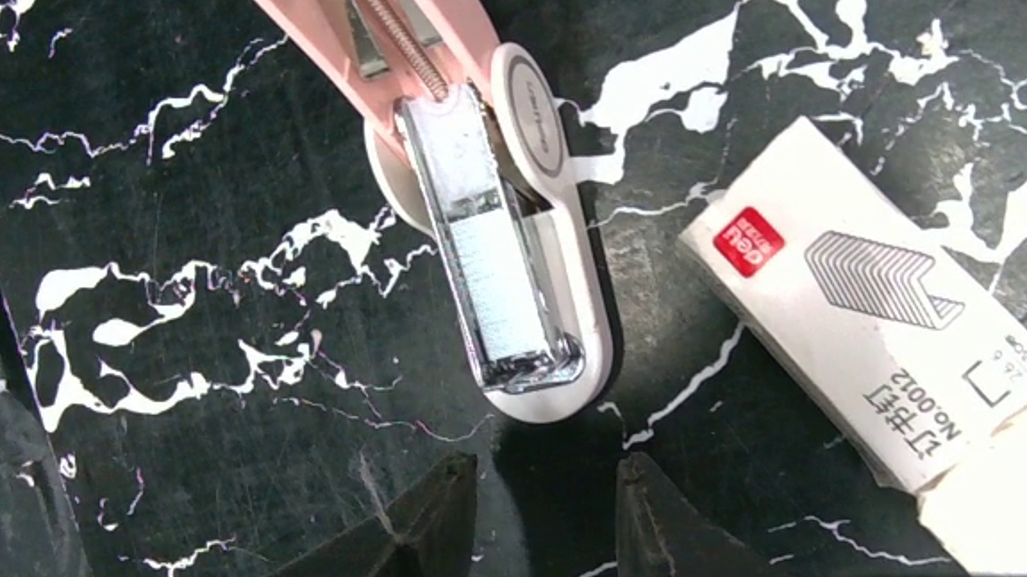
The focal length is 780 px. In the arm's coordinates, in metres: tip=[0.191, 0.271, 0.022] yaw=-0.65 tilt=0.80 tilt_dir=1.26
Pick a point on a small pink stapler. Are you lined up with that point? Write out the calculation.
Small pink stapler: at (372, 4)
Where the gripper would land if lowered vertically: (558, 457)
Error right in the picture: about -0.014 m
Error up in the picture: about 0.078 m
Picture right, in the arm's axes = (cos(yaw), sin(yaw)) = (cos(-0.65), sin(-0.65)) = (0.796, -0.605)
Picture up, in the arm's axes = (-sin(yaw), cos(yaw)) = (0.605, 0.796)
Move = error right * picture right + error up * picture up = -0.014 * (0.796, -0.605) + 0.078 * (0.605, 0.796) = (0.036, 0.071) m
New position = tip + move = (0.191, 0.271) + (0.036, 0.071) = (0.227, 0.342) m
Distance to move = sqrt(0.036^2 + 0.071^2) = 0.080 m
Lined up (within 0.02 m)? 0.080 >= 0.02, so no
